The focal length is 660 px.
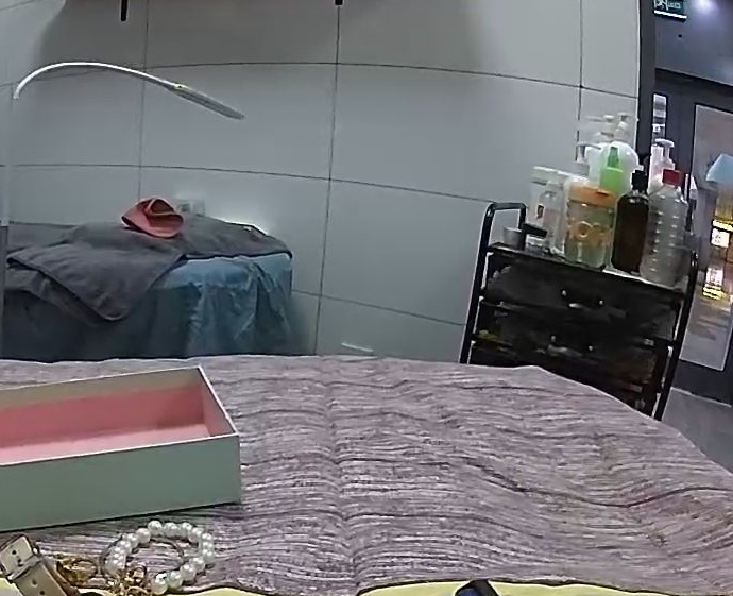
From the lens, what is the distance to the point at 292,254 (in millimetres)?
1681

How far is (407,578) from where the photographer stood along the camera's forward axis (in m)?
0.326

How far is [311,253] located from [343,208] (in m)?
0.145

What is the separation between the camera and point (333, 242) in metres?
1.643

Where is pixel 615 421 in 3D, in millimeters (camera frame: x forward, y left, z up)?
(589, -244, -106)

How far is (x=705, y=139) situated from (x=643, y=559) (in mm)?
3488

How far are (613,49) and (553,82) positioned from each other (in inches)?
6.69

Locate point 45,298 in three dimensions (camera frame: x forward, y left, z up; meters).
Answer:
(1.034, 0.551, 0.011)

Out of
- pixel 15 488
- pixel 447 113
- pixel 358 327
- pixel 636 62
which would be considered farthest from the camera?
pixel 358 327

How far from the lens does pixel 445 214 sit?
154.1 centimetres

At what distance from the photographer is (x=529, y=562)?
36.5 cm

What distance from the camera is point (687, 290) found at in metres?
0.918

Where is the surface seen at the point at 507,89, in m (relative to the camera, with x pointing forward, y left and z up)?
(1.443, -0.344, 0.481)

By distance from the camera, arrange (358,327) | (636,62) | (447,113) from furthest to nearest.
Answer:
(358,327) > (447,113) > (636,62)

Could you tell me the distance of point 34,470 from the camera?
0.346 metres

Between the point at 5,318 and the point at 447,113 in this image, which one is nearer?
the point at 5,318

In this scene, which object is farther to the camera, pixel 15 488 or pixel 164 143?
pixel 164 143

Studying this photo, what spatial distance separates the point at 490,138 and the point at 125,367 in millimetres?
1079

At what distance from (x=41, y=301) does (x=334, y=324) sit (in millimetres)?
798

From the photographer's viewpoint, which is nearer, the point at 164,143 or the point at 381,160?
the point at 381,160

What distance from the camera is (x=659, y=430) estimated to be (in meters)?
0.587

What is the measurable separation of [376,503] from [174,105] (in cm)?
156.8

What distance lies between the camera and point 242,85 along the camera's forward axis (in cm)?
165.4
